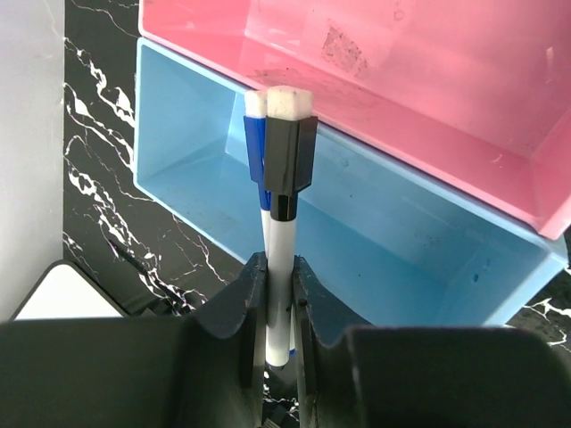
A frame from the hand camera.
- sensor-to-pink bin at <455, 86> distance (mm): 151
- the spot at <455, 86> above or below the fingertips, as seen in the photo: above
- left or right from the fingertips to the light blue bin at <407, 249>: right
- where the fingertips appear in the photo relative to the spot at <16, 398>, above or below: above
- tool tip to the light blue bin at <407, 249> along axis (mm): 26
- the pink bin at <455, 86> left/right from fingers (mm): right 75
